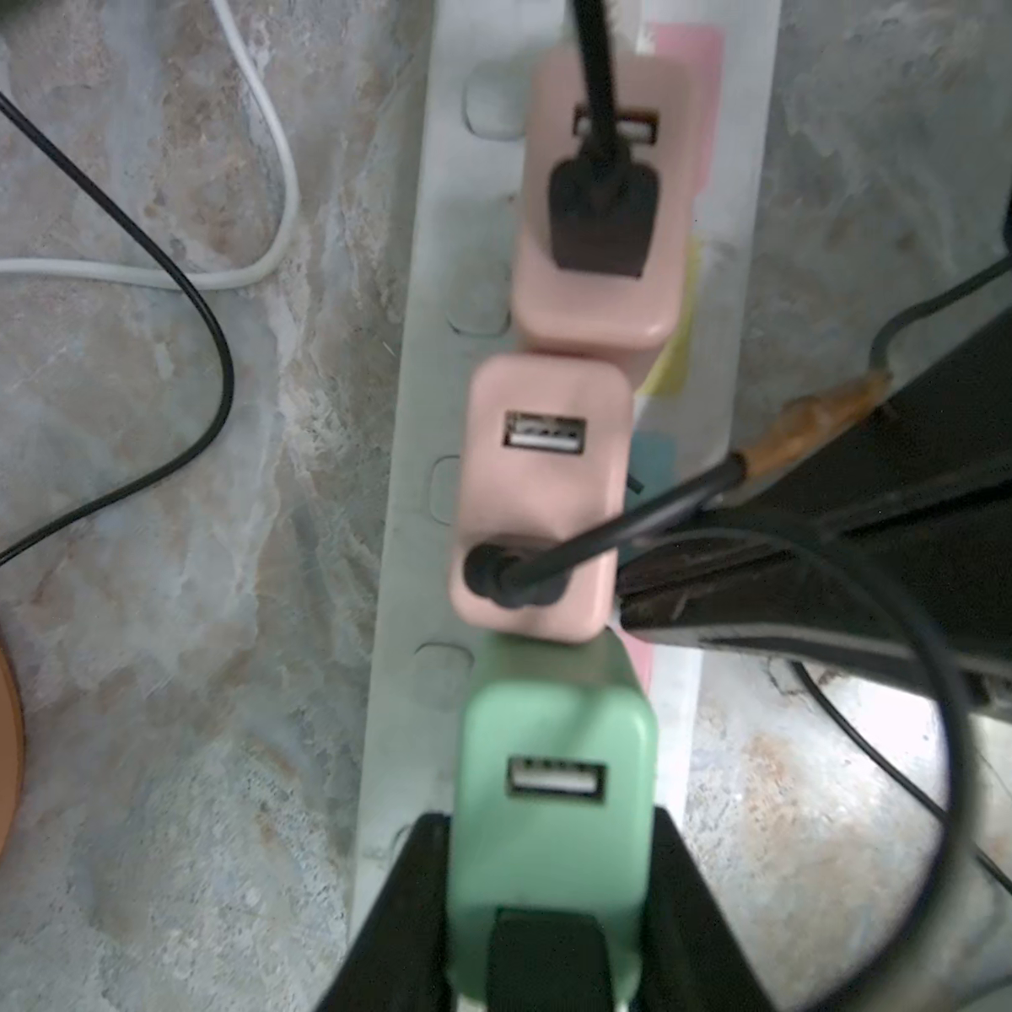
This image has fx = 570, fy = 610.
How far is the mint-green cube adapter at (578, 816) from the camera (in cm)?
6.9
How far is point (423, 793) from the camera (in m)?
0.134
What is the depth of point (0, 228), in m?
0.171
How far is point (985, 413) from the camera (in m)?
0.071
